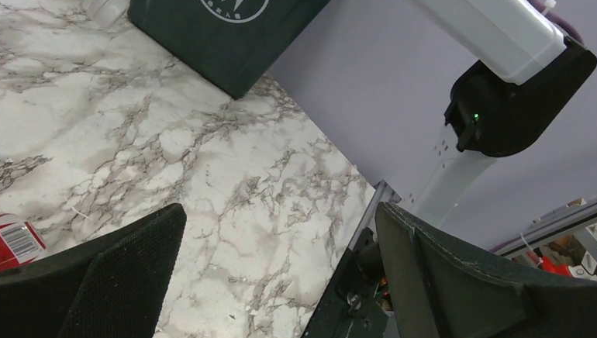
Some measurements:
depth at the spot at pixel (489,283):
2.7 inches
deeper of the spot at pixel (527,284) and the spot at pixel (432,18):
the spot at pixel (432,18)
the spot at pixel (315,289) to the spot at pixel (432,18) straight line:
16.2 inches
distance from camera to the spot at pixel (4,233):
10.3 inches
the spot at pixel (315,289) depth from viewpoint:
20.9 inches
sensor-to-spot at pixel (222,121) distance:
24.4 inches
